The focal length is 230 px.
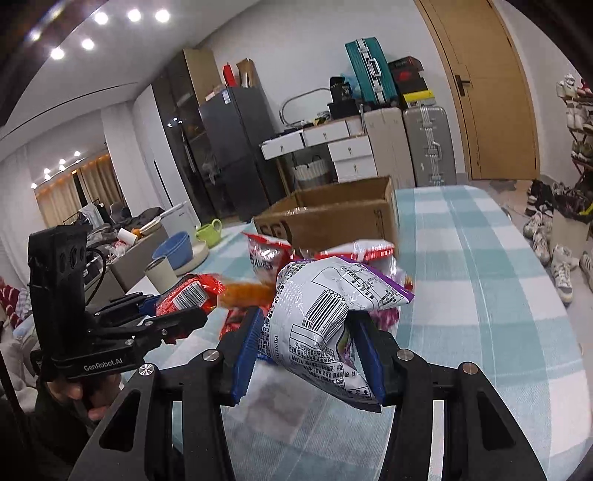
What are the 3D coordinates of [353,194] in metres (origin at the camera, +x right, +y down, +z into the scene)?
(0.081, -0.111, 0.393)

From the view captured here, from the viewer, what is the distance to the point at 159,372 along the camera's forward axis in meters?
0.063

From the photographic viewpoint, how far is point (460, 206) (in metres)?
0.399

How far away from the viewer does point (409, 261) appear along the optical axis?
305 mm

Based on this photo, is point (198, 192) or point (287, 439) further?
point (198, 192)

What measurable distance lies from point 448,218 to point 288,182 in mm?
2034

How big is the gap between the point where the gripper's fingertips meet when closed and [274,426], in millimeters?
119

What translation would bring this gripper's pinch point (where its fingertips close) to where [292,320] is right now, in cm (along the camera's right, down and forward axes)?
(-0.7, -1.0, -3.8)

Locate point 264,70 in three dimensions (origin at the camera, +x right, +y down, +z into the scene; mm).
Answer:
(-474, -2038, 1827)

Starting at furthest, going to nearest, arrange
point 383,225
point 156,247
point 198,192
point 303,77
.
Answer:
point 198,192 > point 303,77 > point 156,247 > point 383,225

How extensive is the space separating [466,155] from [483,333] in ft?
7.203

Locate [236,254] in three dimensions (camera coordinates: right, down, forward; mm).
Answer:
(-180, -5, 561)

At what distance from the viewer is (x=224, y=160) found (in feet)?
7.069

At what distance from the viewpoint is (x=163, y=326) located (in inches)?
6.02

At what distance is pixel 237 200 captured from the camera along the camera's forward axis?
2.386 m

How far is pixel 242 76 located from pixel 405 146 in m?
1.921

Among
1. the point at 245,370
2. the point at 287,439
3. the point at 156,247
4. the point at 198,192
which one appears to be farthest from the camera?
the point at 198,192

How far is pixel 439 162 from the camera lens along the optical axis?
1.398m

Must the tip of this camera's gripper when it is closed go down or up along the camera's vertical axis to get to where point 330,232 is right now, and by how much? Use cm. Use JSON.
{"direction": "up", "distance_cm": 6.7}

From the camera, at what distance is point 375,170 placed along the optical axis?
1.689m

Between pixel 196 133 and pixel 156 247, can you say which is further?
pixel 196 133

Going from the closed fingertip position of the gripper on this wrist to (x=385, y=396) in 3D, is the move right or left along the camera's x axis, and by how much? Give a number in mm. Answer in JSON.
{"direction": "right", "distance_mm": 24}

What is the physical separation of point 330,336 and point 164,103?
3.506 meters

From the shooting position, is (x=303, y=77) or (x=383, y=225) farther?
(x=303, y=77)

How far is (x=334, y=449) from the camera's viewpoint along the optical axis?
0.414ft

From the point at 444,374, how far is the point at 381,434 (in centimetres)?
11.0

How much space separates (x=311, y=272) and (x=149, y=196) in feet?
12.648
